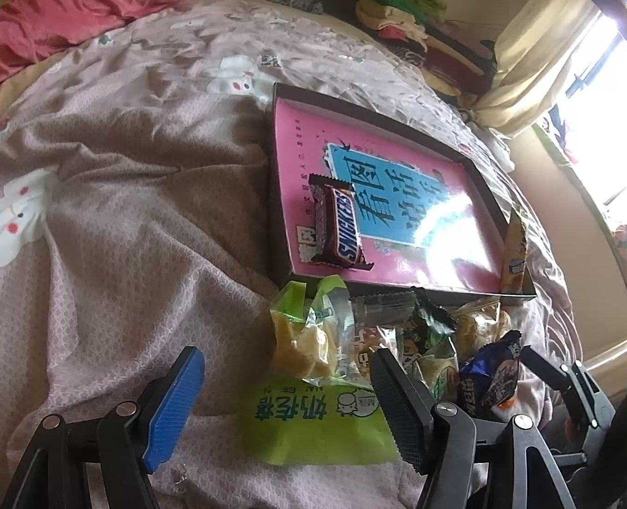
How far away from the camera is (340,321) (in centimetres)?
13.3

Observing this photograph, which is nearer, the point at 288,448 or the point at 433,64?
the point at 288,448

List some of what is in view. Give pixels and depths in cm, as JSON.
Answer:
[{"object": "tray", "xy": [370, 115], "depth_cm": 30.5}, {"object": "green milk-snack packet", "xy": [317, 426], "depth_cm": 10.5}, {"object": "quilt", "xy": [102, 219], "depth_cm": 13.4}]

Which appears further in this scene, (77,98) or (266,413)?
(77,98)

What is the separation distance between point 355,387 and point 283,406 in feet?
0.109

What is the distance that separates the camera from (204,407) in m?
0.109

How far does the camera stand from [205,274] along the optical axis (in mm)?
126

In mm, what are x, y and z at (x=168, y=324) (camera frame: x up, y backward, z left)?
(-31, -112, 64)

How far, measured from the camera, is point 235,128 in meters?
0.213

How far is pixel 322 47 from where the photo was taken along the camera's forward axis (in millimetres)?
546

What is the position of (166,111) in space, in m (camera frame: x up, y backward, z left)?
(0.112, -0.175, 0.108)

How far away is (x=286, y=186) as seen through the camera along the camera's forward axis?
0.213m

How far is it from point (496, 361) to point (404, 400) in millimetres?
130

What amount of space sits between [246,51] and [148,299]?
40.8 cm

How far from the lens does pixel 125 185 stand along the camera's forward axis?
16.1 cm

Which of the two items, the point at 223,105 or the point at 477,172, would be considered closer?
the point at 223,105

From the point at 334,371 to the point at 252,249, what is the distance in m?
0.089

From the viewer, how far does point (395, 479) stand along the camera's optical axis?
0.426 ft
